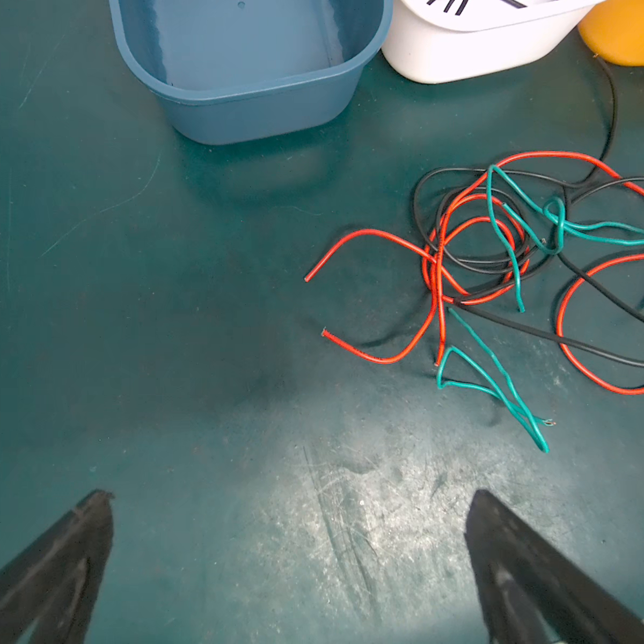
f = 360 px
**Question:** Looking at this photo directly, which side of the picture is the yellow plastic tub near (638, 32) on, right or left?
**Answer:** right

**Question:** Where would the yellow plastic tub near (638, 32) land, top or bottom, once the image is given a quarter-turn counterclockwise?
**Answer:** top

